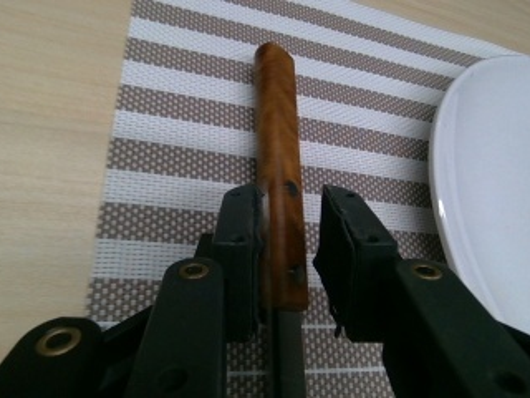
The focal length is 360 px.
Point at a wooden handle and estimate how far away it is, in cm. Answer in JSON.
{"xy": [282, 262], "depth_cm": 9.0}
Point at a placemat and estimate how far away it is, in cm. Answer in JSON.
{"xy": [378, 62], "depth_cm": 17.6}
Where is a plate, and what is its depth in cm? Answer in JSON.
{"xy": [519, 163], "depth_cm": 16.8}
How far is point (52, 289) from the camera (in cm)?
9.5
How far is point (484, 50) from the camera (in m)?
0.212
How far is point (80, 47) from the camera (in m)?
0.127
